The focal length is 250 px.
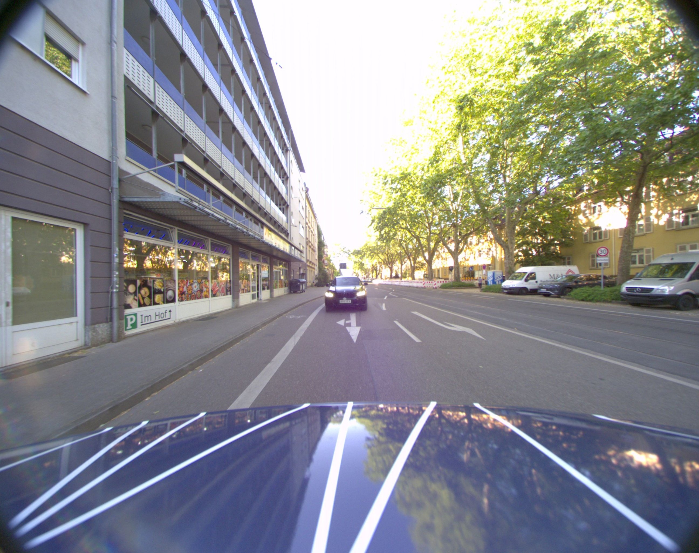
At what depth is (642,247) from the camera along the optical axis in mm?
22744

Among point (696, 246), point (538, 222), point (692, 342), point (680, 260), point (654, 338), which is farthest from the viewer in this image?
point (538, 222)

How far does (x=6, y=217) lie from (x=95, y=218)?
4.50 ft

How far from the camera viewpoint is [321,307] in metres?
14.2

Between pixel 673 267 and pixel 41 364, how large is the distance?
75.0 ft

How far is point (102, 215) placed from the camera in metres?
5.15

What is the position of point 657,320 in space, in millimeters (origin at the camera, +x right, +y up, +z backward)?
(10673, -1432, -8544)

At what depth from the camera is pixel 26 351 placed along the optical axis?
13.1 ft

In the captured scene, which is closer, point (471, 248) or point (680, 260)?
point (680, 260)

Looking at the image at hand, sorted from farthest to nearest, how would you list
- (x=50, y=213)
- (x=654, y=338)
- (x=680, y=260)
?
(x=680, y=260) > (x=654, y=338) > (x=50, y=213)

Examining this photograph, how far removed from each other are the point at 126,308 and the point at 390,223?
111 ft

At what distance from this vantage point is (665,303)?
10621mm

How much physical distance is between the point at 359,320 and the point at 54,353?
7.75 metres

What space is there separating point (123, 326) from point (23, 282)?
2.05 m

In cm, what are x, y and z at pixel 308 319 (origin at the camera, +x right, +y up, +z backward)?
(-179, -169, -1032)

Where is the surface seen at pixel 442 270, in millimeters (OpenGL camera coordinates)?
(24880, 2475, -66549)

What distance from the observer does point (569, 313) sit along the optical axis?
10266 mm

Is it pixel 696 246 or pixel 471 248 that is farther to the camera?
pixel 471 248

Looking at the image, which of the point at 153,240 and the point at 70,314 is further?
the point at 153,240

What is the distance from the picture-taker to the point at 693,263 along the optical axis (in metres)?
10.6

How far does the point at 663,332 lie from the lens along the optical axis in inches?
266

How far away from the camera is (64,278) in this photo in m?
4.58

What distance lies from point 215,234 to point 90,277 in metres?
4.47
